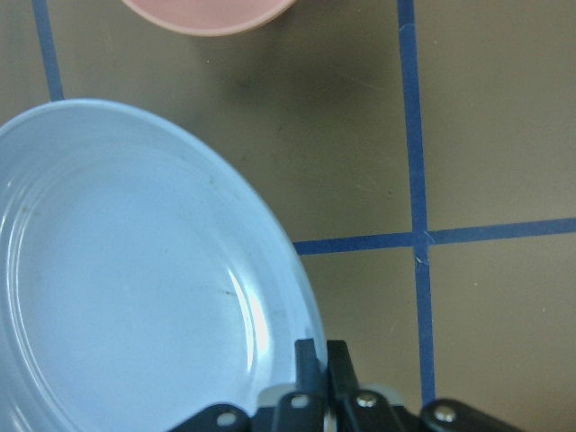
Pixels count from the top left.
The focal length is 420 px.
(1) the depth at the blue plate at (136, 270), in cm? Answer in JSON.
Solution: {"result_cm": 18.2}
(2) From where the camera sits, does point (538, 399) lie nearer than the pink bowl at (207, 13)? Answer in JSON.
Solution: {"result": false}
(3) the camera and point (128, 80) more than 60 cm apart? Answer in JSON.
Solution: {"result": false}
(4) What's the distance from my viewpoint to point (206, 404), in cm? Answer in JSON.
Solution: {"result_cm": 18.0}
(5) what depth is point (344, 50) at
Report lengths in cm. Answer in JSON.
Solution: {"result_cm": 26.5}
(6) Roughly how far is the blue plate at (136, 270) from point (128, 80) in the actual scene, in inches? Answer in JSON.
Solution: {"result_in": 6.2}
